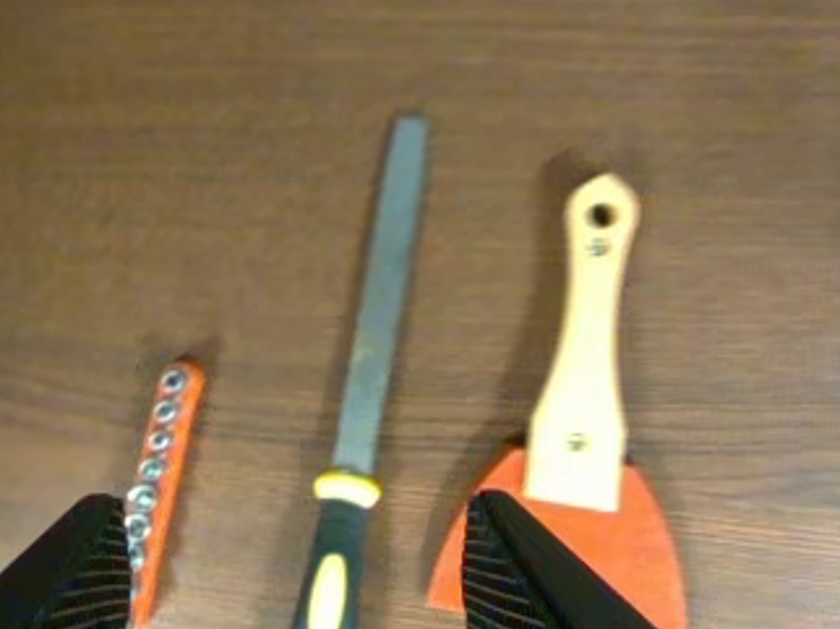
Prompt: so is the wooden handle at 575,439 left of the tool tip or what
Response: No.

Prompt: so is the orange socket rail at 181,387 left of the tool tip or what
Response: Yes.

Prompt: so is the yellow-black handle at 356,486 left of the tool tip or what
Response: No.

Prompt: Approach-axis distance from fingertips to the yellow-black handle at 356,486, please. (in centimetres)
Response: 19.3 centimetres.

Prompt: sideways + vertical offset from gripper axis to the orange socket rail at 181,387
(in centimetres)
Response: 5.3 centimetres left, 14.8 centimetres down.

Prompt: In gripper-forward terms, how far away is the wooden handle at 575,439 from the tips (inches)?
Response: 7.4 inches.

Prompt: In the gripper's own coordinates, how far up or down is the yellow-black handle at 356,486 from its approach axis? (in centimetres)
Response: 16.9 centimetres down.

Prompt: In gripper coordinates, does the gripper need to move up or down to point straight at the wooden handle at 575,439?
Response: Down.

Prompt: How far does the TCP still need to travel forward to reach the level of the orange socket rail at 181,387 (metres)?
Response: 0.230 metres.

